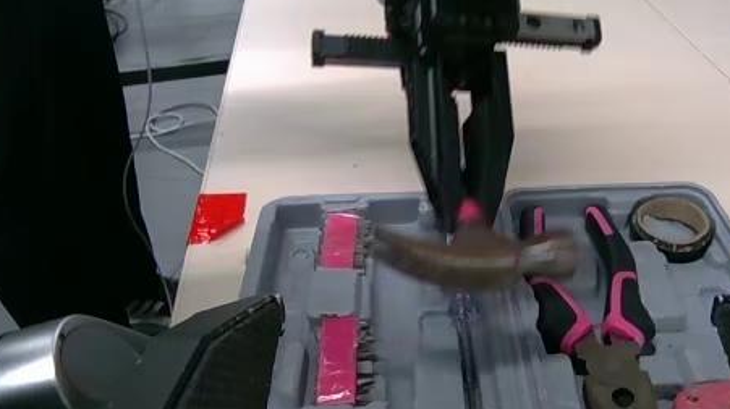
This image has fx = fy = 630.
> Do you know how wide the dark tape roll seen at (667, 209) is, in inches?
Probably around 1.7in.
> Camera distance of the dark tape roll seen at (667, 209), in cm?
Its depth is about 34.0cm.
